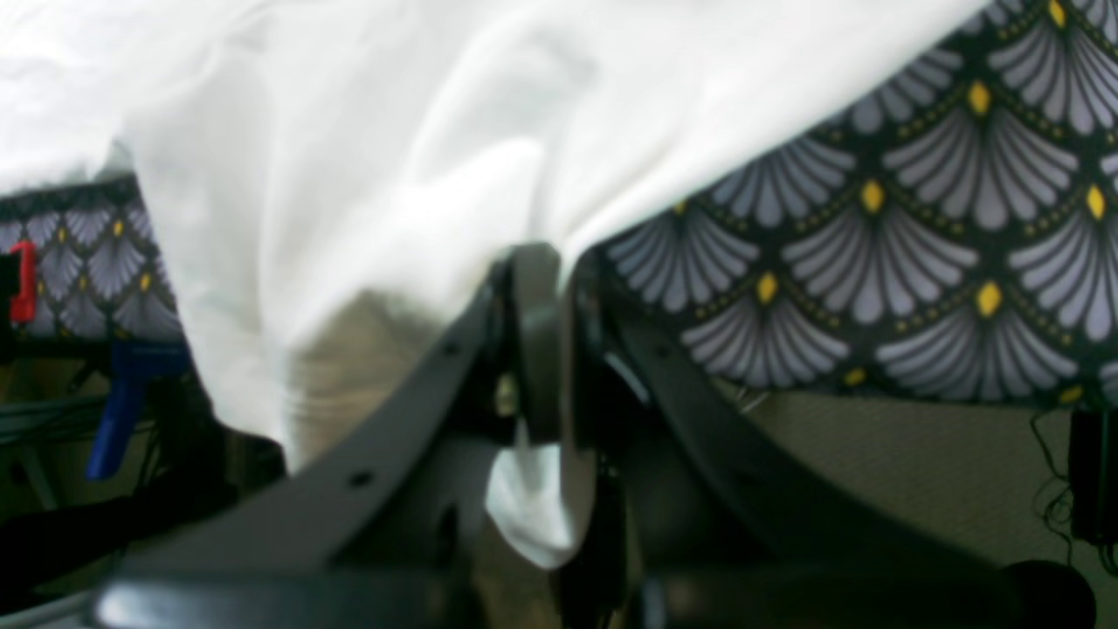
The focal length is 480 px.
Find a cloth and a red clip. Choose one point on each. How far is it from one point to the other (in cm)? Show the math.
Cloth: pixel (374, 138), depth: about 12.5 cm
Red clip: pixel (21, 313), depth: about 18.4 cm
Gap in the image plane: about 16.9 cm
Depth gap = 18.4 - 12.5 = 5.9 cm
Straight-line distance = sqrt(gap in the image plane^2 + depth gap^2) = sqrt(16.9^2 + 5.9^2) = 17.9 cm
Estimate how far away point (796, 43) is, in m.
0.100
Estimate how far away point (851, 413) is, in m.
0.703
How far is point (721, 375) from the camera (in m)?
0.109
